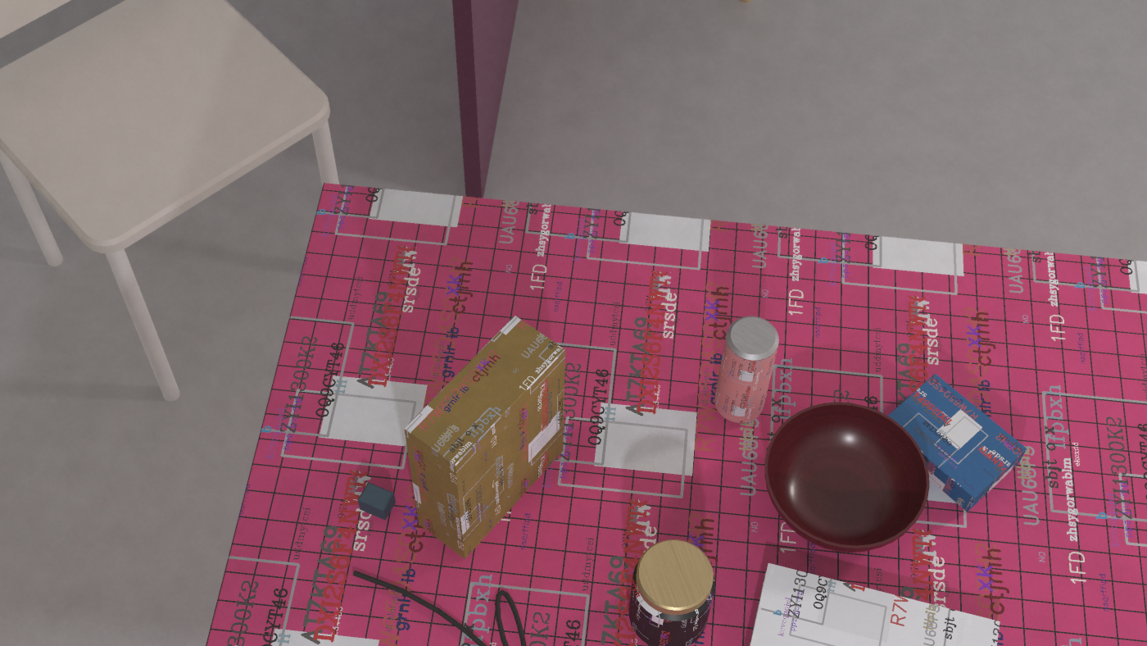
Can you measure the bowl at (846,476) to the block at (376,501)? Around 0.49 m.
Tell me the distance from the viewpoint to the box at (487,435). Around 1.38 m.
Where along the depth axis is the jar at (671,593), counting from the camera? Around 1.40 m.
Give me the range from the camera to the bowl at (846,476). Around 1.58 m.
